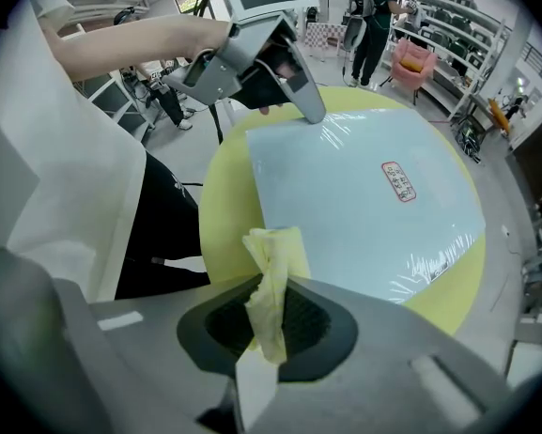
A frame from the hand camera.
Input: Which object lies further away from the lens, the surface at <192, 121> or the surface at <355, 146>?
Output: the surface at <192, 121>
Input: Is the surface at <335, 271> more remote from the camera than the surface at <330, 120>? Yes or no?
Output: no
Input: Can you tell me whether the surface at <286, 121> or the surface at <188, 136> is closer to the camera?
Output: the surface at <286, 121>
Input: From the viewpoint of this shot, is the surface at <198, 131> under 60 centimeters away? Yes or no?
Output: no
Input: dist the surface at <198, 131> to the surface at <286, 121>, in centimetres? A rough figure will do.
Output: 173 centimeters
